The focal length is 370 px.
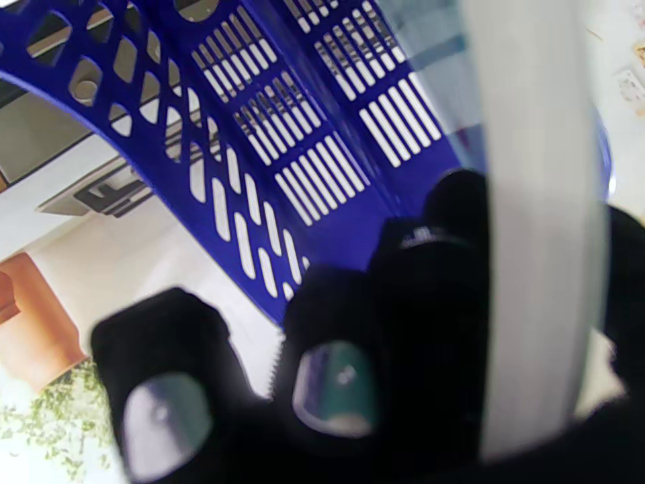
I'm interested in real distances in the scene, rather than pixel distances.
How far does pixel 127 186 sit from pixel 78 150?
0.058 m

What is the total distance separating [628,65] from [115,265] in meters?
0.667

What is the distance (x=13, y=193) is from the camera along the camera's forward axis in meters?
0.344

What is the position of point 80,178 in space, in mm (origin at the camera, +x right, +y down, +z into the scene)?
(-238, -62, 355)

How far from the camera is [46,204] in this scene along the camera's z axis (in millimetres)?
349

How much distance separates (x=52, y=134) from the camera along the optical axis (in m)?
0.358

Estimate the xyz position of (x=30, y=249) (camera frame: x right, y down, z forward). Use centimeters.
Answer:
(-27.7, 0.7, 34.2)

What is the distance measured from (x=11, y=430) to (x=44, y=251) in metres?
0.165

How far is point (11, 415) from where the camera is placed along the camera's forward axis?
326mm

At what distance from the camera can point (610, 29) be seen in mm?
479

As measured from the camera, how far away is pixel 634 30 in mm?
483

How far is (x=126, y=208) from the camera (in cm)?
36.0

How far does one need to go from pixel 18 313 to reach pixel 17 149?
6.27 inches

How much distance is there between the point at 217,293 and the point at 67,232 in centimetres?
15.5

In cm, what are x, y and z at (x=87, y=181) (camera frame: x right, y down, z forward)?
(-23.1, -5.9, 35.6)

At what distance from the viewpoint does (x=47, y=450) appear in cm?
33.1

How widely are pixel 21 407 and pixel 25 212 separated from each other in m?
0.181

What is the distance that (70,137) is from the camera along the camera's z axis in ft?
1.184
